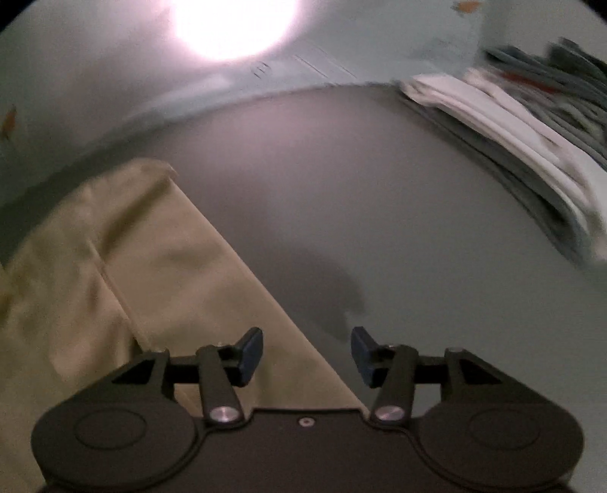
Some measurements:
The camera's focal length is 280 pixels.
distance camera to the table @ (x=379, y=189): 0.324 metres
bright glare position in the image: (x=231, y=22)
